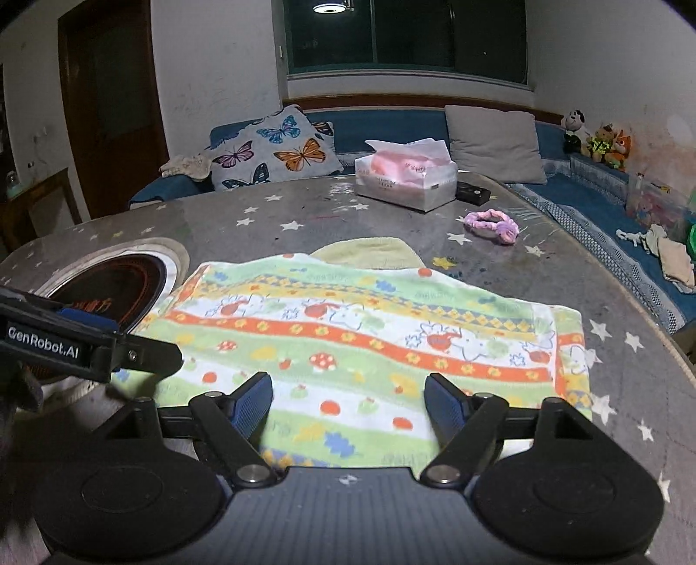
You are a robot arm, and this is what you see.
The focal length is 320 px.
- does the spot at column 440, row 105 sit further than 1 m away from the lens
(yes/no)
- Yes
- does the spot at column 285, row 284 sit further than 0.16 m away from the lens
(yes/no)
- Yes
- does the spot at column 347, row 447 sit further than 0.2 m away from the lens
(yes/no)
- No
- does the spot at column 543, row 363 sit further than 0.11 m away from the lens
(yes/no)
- Yes
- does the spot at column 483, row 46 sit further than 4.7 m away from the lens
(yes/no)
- No
